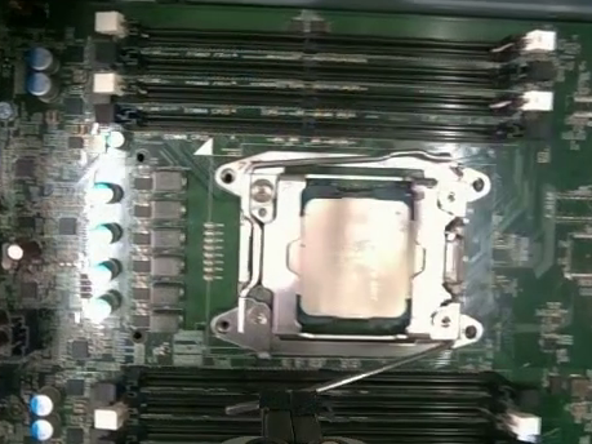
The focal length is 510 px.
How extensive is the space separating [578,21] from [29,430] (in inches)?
10.32

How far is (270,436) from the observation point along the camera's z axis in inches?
4.43

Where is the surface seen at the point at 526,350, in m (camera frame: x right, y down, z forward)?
(0.091, 0.050, 0.207)

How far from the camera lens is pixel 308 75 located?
19.0cm

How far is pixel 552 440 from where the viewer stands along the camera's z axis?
0.21 meters

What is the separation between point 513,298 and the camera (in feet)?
0.67

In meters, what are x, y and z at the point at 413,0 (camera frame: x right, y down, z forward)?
(0.043, -0.081, 0.187)

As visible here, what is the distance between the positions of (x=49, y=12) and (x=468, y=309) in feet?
0.64

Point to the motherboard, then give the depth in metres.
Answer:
[569, 249], 0.207 metres

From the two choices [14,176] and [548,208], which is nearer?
[14,176]

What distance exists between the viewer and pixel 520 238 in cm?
20.4

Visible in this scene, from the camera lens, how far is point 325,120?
0.630 ft

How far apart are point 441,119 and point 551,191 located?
2.06 inches

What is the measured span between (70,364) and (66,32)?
12.5cm

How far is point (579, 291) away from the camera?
0.682 ft

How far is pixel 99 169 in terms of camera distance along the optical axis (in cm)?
18.5
